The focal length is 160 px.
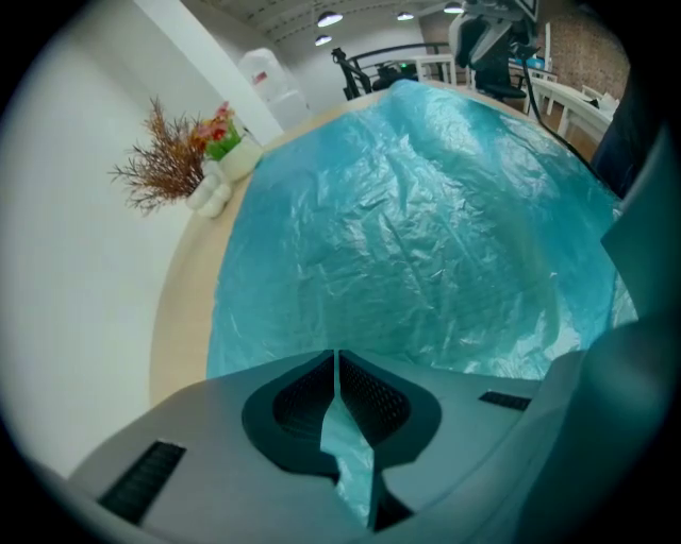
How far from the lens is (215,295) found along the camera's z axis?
0.648 feet

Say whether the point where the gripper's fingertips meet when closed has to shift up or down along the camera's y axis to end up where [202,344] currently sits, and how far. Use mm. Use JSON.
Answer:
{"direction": "down", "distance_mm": 51}

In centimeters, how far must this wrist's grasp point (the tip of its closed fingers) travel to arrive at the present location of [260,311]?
9.7

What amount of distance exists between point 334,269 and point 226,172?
0.453 m

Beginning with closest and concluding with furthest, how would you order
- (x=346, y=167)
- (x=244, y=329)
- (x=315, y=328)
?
(x=315, y=328) < (x=244, y=329) < (x=346, y=167)

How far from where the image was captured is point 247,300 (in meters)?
0.165

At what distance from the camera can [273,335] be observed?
134 millimetres

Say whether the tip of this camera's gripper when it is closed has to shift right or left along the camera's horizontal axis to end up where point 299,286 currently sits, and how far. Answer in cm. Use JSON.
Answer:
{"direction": "left", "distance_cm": 4.3}

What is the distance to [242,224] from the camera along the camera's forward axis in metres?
0.244

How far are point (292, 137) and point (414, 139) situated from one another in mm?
348

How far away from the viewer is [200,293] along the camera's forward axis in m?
0.222

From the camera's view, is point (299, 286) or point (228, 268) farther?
point (228, 268)

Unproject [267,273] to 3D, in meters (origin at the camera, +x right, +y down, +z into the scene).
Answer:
(-0.077, 0.004, 0.167)

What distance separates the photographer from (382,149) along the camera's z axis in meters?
0.181

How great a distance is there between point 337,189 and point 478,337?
19.0 centimetres

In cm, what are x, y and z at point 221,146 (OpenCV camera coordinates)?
(-28.3, -30.2, 28.0)

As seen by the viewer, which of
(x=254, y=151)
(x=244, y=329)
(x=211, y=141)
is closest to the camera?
(x=244, y=329)

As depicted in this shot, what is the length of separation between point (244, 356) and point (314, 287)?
0.340 feet

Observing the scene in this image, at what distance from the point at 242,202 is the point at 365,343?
0.344 metres

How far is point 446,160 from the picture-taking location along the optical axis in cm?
13.7

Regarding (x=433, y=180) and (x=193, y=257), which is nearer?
(x=433, y=180)

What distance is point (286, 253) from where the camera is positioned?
0.547 ft

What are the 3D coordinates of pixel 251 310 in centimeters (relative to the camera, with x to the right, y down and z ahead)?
(-9.2, 4.4, 15.6)

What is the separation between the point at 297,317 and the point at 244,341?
0.072 meters

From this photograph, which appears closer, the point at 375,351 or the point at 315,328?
the point at 375,351

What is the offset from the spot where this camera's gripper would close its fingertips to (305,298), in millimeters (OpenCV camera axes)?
(-36, -29, 27)

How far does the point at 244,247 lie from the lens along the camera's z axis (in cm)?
21.1
